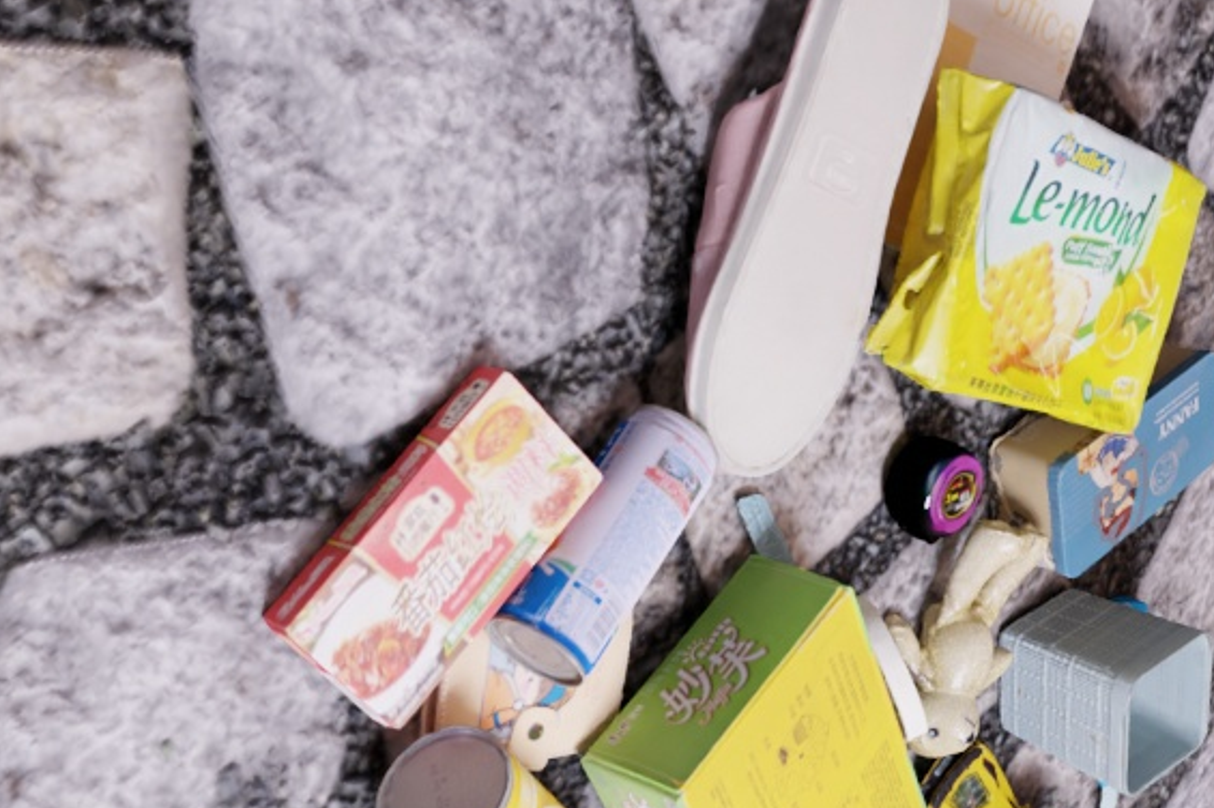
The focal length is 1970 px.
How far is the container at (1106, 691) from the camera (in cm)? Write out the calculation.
Edge pixels: (999, 691), (1210, 691)
Physical span ≈ 13.5 cm
Span in the image = 1210 - 999 = 211 px
Depth = focal length · physical span / span in the image = 1970 · 13.5 / 211 = 126.0 cm
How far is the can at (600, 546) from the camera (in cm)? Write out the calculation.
Edge pixels: (690, 419), (527, 669)
Physical span ≈ 14.1 cm
Span in the image = √((690 - 527)² + (669 - 419)²) = 298 px
Depth = focal length · physical span / span in the image = 1970 · 14.1 / 298 = 93.2 cm
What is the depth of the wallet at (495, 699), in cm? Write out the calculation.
Edge pixels: (420, 712), (623, 690)
Physical span ≈ 10.0 cm
Span in the image = √((623 - 420)² + (712 - 690)²) = 204 px
Depth = focal length · physical span / span in the image = 1970 · 10.0 / 204 = 96.6 cm
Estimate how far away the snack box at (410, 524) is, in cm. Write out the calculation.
Edge pixels: (551, 417), (327, 680)
Physical span ≈ 15.4 cm
Span in the image = √((551 - 327)² + (680 - 417)²) = 345 px
Depth = focal length · physical span / span in the image = 1970 · 15.4 / 345 = 87.9 cm
